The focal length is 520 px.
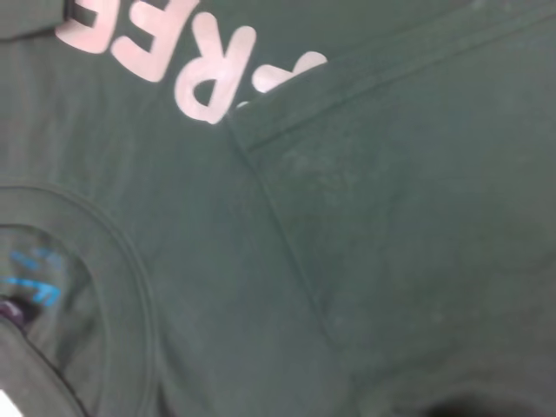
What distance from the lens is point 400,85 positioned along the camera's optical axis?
24.5 centimetres

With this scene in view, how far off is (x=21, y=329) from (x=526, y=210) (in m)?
0.248

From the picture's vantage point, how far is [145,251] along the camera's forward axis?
264mm

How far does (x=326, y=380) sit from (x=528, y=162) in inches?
5.03

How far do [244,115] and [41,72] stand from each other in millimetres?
125

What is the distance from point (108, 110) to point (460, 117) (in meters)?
0.179

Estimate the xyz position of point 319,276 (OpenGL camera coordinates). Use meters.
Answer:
(0.017, -0.030, -0.240)

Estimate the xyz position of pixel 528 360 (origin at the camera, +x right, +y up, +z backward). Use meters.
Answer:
(0.098, -0.060, -0.211)

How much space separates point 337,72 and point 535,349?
0.486 feet

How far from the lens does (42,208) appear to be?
0.281 metres

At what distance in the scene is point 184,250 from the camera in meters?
0.259

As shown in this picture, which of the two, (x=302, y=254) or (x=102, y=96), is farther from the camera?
(x=102, y=96)

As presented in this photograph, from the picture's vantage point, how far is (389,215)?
236 millimetres

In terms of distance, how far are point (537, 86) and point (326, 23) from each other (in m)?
0.101

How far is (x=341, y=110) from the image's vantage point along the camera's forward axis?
0.817 ft

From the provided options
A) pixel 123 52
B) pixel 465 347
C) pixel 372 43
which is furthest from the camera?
pixel 123 52

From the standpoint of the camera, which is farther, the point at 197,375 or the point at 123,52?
the point at 123,52

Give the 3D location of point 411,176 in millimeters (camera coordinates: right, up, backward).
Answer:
(58, 15, -236)

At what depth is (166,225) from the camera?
0.264 metres

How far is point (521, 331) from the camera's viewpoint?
213mm

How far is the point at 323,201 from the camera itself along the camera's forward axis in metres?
0.245

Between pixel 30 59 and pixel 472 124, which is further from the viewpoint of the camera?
pixel 30 59

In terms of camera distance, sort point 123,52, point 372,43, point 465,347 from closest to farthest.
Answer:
point 465,347 < point 372,43 < point 123,52
